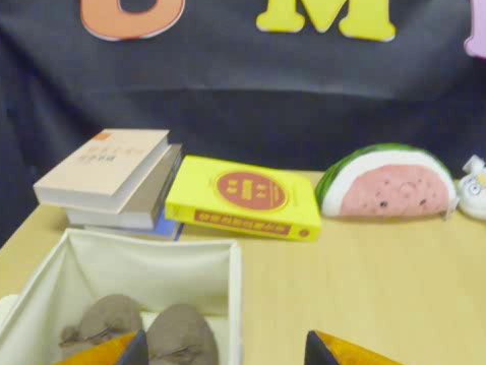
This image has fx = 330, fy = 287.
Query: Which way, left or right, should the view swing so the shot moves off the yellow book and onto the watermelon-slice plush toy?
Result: Right
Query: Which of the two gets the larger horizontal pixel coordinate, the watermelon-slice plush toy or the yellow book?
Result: The watermelon-slice plush toy
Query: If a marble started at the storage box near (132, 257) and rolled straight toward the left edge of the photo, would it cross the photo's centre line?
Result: No
